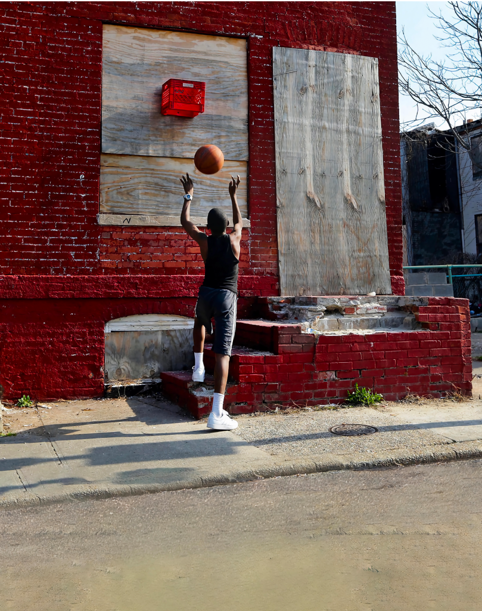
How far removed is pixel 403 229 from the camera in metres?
25.7

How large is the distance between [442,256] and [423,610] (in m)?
25.2

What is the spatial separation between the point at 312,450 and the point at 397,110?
19.0 feet

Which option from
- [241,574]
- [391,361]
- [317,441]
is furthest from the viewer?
[391,361]

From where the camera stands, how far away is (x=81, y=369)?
21.9 feet

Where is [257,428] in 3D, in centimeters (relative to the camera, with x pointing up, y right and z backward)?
(-118, 16, -524)

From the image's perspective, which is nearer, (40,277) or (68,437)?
(68,437)

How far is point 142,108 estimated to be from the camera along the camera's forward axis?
7039 millimetres

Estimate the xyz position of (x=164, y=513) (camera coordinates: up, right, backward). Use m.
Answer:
(-1.31, -0.48, -3.44)

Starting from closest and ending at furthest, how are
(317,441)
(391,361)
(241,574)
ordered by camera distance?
(241,574), (317,441), (391,361)

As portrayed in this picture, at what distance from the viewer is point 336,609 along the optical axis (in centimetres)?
234

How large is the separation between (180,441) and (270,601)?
8.21 ft

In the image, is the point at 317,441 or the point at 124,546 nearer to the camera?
the point at 124,546

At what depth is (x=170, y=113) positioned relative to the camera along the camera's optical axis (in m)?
7.04

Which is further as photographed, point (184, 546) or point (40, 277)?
point (40, 277)

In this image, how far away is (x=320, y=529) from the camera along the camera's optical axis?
3.14 metres

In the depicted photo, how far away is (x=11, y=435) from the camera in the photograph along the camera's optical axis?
509cm

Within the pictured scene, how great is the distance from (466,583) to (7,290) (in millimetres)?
5606

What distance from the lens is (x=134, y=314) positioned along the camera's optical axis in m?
6.90

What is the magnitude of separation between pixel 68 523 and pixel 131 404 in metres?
3.10

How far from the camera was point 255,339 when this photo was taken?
21.5 feet

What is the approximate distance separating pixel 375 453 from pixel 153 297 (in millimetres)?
3559

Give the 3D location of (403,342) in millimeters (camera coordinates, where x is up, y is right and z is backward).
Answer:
(-438, 1906, -6402)
